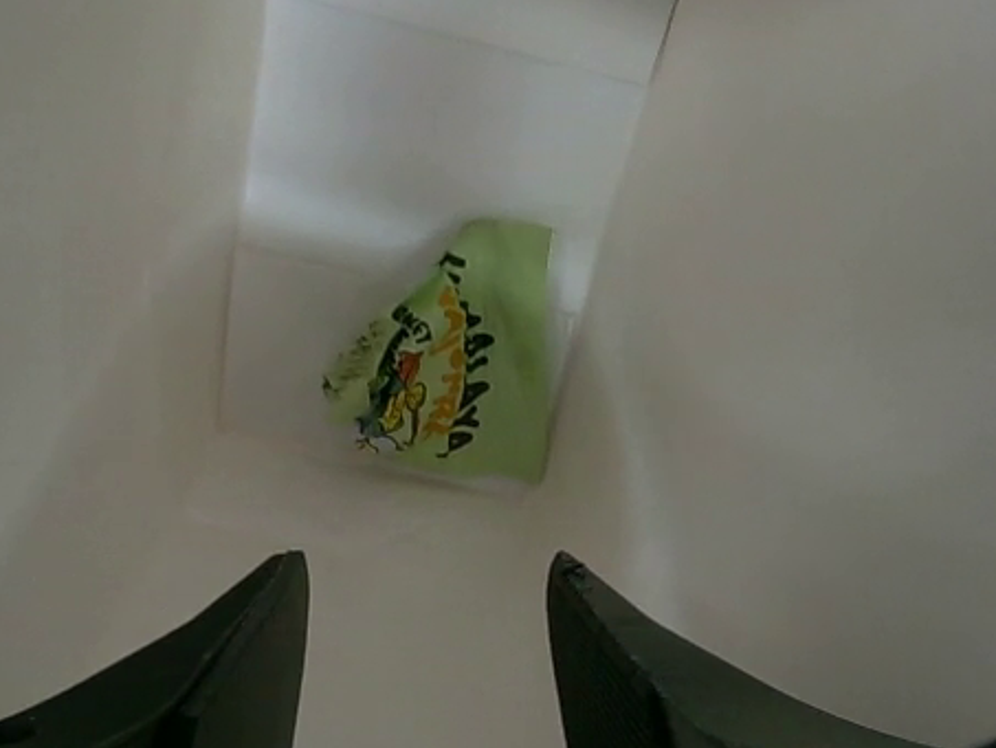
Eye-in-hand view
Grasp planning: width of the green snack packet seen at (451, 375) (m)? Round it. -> 0.07 m
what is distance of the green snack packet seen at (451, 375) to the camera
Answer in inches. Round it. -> 11 in
